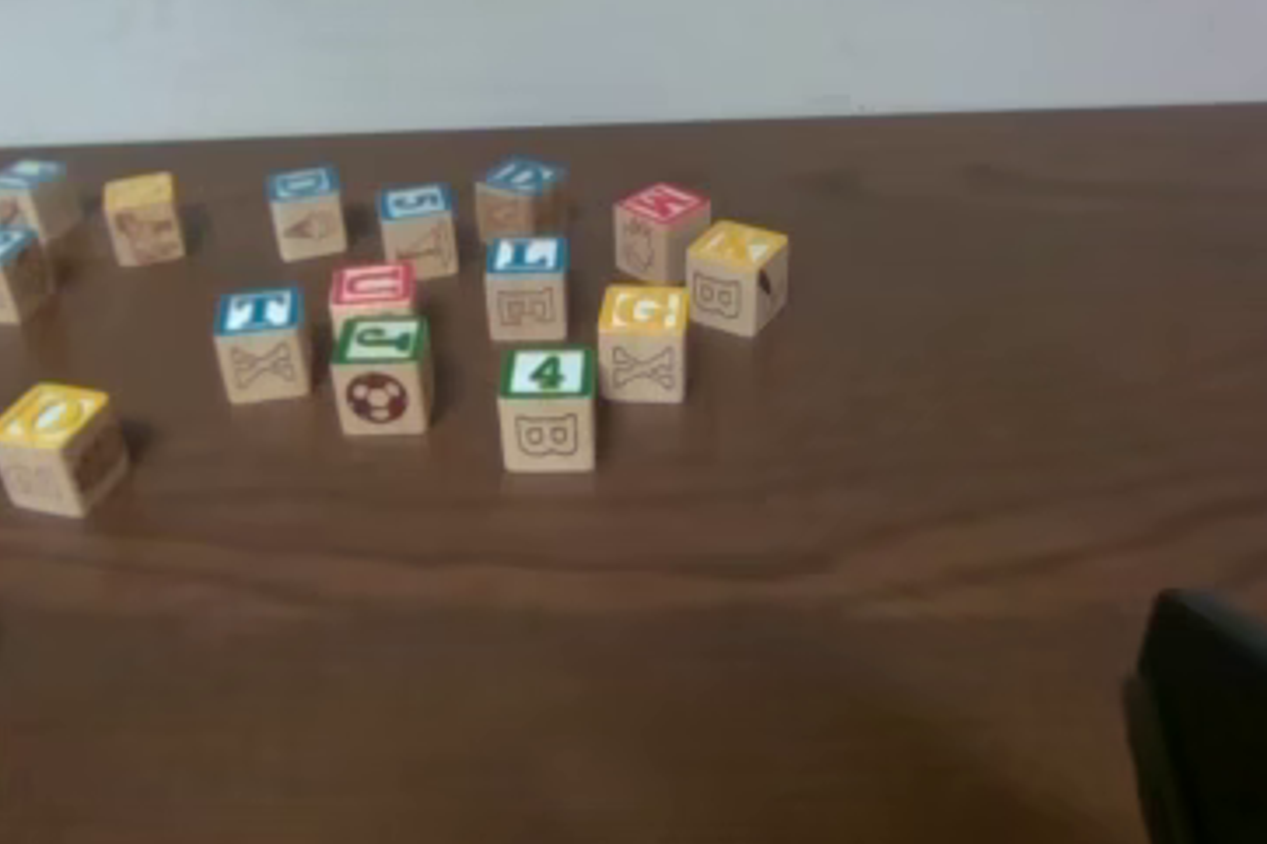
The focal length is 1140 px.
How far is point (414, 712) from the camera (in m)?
0.30
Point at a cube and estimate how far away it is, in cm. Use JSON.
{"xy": [740, 257], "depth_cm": 42.7}
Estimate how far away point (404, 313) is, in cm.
41.7
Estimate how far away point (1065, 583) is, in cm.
32.1
